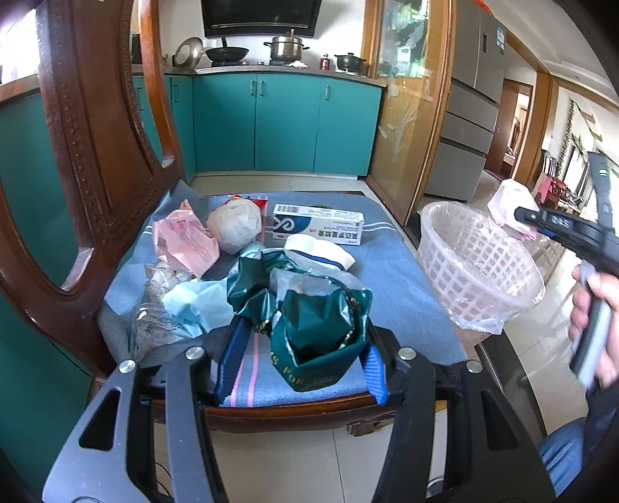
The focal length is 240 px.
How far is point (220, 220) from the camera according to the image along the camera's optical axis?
28.4cm

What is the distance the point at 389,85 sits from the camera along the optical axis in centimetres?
125.4

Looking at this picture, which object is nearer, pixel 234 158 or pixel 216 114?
pixel 216 114

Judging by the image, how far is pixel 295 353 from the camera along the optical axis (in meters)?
0.08

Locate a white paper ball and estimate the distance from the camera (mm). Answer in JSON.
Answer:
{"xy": [233, 226], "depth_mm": 281}

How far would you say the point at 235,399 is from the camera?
0.537ft

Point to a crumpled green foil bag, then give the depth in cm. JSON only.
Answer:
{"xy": [317, 320], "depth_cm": 8.2}

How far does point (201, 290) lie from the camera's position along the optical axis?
186mm

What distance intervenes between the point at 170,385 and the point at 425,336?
25.8 centimetres

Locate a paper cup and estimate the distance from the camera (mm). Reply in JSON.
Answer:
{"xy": [319, 253], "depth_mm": 297}

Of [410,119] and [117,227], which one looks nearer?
[117,227]

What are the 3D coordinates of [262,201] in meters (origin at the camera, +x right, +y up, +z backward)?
(-0.062, 0.080, -0.386)

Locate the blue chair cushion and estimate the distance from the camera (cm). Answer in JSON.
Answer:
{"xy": [390, 279], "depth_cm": 30.3}

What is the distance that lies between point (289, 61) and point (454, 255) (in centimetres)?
168.7

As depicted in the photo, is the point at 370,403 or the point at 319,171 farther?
the point at 319,171

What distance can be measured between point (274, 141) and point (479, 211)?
1370mm

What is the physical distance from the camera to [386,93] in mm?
1303

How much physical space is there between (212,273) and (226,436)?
0.46 meters

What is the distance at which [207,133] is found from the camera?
136.4cm

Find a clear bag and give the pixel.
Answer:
[154, 329]

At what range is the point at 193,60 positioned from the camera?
114.0 cm

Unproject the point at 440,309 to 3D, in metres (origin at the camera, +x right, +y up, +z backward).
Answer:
(0.180, -0.077, -0.260)

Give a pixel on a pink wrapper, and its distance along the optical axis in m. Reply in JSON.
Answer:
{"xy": [182, 240], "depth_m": 0.238}
